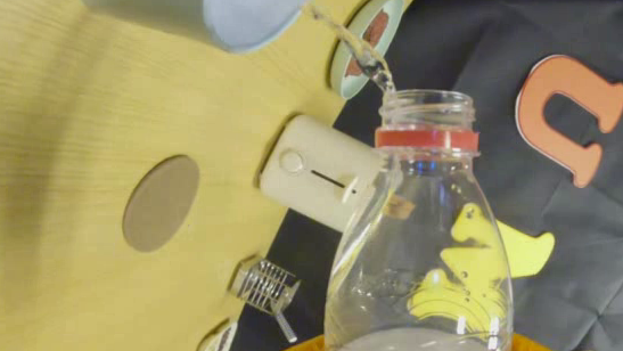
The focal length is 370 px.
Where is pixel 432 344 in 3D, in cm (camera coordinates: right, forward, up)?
(3.0, 8.8, -5.3)

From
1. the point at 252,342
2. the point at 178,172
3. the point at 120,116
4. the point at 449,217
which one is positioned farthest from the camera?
the point at 252,342

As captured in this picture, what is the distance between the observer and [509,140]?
786 mm

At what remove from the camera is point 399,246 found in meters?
0.098

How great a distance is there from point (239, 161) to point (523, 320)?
879mm

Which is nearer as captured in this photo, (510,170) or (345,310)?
(345,310)

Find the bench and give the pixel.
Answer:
(19, 145)

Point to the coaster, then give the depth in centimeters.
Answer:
[161, 203], 32.3 centimeters

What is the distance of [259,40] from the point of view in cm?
15.0

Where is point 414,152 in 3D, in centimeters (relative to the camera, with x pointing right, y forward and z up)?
(2.9, 10.2, 0.8)

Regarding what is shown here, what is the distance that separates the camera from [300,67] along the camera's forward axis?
0.464 m

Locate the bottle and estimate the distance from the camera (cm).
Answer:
(418,304), 9.1 cm

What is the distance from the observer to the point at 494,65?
773 millimetres

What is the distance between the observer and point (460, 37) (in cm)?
78.1

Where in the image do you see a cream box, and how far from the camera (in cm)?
(316,171), 49.3 cm

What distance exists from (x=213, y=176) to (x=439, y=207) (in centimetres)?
33.6

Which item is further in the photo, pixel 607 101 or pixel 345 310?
pixel 607 101

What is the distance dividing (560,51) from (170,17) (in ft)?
3.158

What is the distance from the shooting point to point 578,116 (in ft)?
2.466

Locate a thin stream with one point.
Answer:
[355,48]

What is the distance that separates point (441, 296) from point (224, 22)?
0.402ft

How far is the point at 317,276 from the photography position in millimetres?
875
